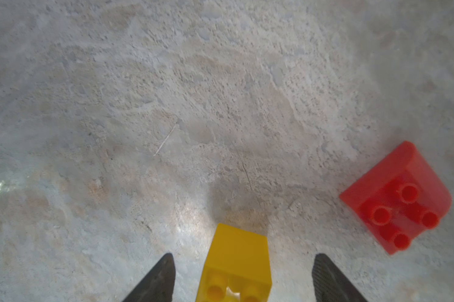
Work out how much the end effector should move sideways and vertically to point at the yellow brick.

Left by 0.5 centimeters / down by 0.4 centimeters

